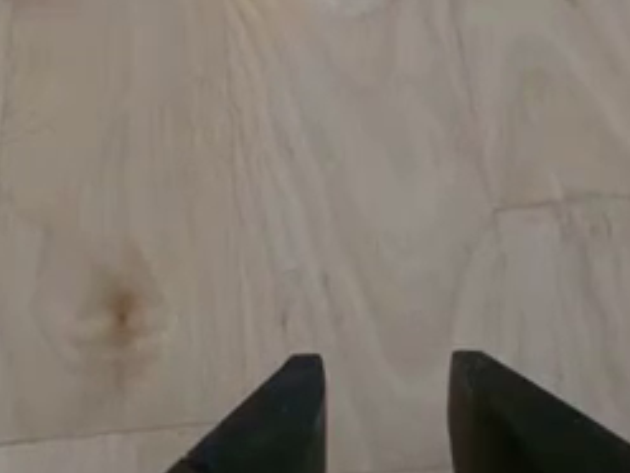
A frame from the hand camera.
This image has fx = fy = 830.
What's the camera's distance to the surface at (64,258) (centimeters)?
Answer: 14.9
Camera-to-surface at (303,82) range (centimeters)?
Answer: 16.2
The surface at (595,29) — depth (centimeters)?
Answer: 16.1
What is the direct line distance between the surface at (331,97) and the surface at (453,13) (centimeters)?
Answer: 3.1
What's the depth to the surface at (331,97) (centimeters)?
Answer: 16.0
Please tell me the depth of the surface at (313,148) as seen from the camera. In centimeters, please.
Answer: 15.5
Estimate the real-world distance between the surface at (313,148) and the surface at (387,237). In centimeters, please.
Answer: 2.3
